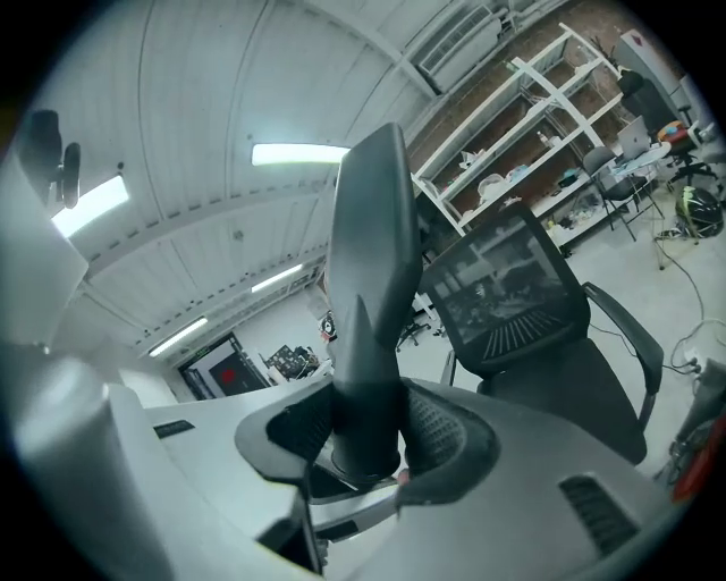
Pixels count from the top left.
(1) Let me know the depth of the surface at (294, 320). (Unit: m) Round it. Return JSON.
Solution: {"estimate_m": 5.44}
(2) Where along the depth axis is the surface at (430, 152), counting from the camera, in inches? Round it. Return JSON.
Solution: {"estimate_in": 89}
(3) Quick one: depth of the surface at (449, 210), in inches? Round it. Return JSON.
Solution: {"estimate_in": 96}
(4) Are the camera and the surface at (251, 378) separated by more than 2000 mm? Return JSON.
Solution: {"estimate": true}
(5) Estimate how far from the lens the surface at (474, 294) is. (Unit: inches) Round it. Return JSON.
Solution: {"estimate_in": 23}
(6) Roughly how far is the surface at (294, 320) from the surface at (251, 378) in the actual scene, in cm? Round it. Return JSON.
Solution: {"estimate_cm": 238}
